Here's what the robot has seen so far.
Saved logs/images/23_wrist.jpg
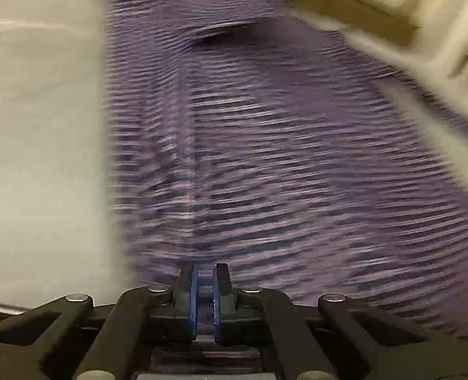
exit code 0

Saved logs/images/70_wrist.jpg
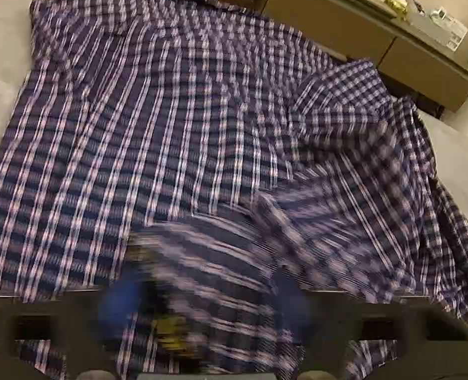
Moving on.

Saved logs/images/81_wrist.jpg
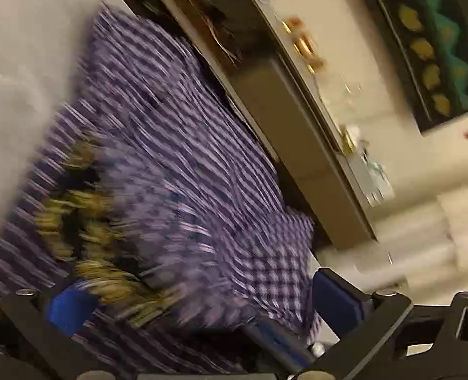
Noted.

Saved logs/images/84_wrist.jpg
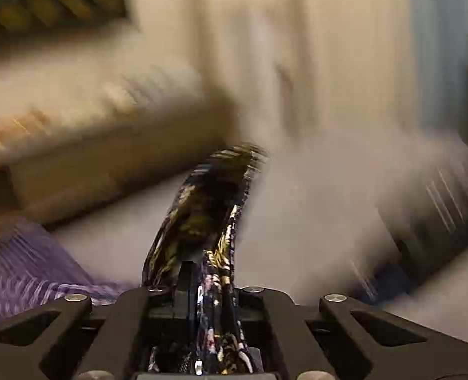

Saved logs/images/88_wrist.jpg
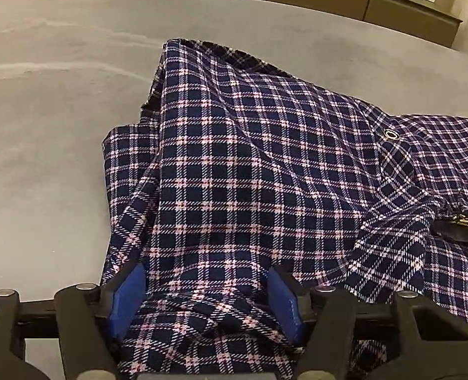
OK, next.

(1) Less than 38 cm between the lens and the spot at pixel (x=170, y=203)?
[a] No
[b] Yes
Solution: b
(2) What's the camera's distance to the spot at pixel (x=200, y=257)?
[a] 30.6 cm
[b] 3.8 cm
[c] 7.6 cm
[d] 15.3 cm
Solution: d
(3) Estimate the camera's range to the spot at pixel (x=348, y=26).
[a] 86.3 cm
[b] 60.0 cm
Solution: b
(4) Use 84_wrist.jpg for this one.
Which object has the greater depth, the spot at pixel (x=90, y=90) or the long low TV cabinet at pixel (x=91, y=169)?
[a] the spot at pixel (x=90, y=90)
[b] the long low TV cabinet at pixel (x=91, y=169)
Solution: a
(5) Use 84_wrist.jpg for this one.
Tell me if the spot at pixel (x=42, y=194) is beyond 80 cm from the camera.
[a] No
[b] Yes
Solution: b
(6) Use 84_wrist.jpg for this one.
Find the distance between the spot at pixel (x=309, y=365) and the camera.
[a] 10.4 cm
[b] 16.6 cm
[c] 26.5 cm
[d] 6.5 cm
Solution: d
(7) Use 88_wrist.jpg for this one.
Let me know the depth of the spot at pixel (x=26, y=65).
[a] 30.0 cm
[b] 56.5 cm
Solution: a
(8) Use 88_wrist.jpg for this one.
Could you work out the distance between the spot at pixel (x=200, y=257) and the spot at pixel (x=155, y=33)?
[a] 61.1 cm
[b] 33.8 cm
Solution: b
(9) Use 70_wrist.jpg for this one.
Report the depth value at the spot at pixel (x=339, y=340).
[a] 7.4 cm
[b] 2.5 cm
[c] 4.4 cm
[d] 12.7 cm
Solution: a
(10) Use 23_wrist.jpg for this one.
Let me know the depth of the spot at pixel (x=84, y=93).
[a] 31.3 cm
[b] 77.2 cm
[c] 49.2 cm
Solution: a
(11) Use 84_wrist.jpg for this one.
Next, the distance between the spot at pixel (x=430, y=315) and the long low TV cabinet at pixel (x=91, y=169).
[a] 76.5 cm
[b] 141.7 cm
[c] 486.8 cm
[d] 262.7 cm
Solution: b
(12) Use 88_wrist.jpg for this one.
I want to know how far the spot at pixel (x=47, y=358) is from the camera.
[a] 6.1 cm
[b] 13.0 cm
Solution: b
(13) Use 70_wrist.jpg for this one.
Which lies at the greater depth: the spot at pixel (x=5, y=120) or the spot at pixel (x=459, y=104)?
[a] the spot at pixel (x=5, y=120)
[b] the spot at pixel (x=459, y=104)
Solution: b
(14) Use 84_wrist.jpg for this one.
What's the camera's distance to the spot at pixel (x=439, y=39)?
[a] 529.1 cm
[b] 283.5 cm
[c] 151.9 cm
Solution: c
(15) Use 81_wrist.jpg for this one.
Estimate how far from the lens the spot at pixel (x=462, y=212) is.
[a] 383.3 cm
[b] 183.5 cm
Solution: b
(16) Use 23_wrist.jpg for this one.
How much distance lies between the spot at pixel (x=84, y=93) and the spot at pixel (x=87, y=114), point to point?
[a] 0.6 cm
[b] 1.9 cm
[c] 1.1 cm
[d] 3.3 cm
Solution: d
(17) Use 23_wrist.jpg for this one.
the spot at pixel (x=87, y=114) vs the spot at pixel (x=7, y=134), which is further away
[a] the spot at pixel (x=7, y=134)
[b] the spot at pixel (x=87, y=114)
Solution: b
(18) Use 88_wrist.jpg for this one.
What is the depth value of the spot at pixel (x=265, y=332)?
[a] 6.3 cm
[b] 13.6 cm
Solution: b
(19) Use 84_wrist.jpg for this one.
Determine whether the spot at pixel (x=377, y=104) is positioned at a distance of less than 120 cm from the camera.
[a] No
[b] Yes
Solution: a
